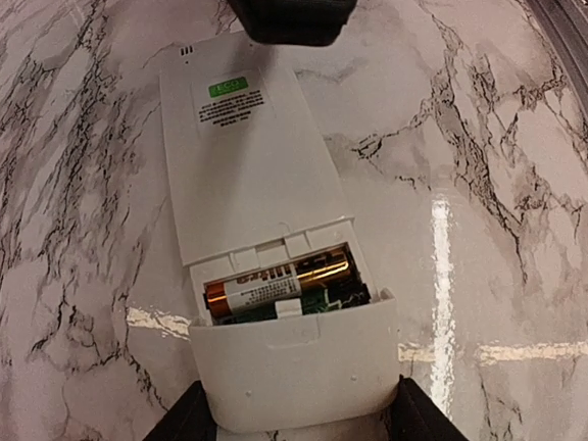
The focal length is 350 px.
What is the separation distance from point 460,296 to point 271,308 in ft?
0.213

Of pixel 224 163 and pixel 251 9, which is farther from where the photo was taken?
pixel 224 163

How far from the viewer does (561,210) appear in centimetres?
11.8

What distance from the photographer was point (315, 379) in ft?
0.272

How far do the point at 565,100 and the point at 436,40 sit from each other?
0.268 ft

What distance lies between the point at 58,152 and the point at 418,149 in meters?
0.165

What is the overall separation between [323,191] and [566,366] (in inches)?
4.46

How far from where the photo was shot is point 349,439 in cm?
9.1

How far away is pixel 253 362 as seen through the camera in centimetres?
8.2

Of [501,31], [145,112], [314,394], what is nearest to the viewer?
[314,394]

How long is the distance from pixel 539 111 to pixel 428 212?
9.4 cm

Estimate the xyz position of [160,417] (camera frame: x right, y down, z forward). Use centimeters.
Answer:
(-4.4, 6.4, 9.5)

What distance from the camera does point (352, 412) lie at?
3.35 inches

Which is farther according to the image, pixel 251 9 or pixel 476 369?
pixel 476 369

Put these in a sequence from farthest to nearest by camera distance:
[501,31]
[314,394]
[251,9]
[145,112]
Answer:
[501,31]
[145,112]
[314,394]
[251,9]

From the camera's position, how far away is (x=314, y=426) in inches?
3.67

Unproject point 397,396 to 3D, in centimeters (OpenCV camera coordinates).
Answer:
(2.9, 4.9, 8.5)

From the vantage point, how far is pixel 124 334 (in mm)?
106

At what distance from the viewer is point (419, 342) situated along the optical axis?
0.335 feet

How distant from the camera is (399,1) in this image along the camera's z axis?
175mm

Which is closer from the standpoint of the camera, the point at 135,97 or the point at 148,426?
the point at 148,426

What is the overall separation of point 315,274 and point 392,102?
87mm

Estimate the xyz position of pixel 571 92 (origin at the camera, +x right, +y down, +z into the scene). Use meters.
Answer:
(0.161, -0.075, 0.146)
